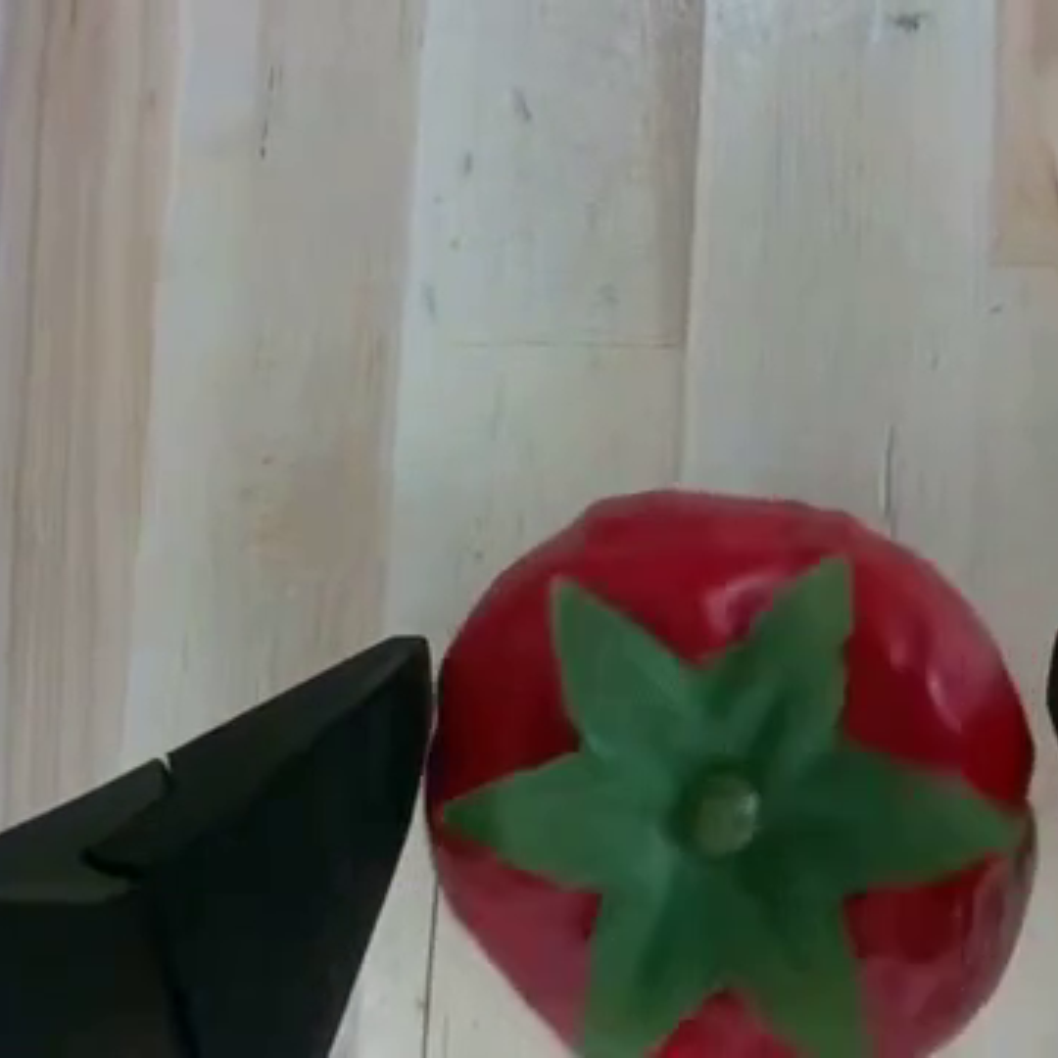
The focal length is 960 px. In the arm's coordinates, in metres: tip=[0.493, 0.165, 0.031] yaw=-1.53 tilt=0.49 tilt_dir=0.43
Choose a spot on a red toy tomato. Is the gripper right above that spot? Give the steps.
Red toy tomato: pixel (724, 780)
Going straight down, the gripper lands at: (767, 684)
Offset right in the image ≈ -0.001 m
Offset up in the image ≈ -0.006 m
Image right, in the arm's axes = (cos(yaw), sin(yaw)) = (cos(-1.53), sin(-1.53)) = (0.041, -0.999)
Image up, in the arm's axes = (-sin(yaw), cos(yaw)) = (0.999, 0.041)
Move = offset right × image right + offset up × image up = -0.001 × (0.041, -0.999) + (-0.006) × (0.999, 0.041) = (-0.006, 0.001) m
Goal = tip + move = (0.493, 0.165) + (-0.006, 0.001) = (0.487, 0.166) m
Length of the move = √((-0.006)² + 0.001²) = 0.006 m
Lined up (within 0.02 m)? 0.006 < 0.02, so yes
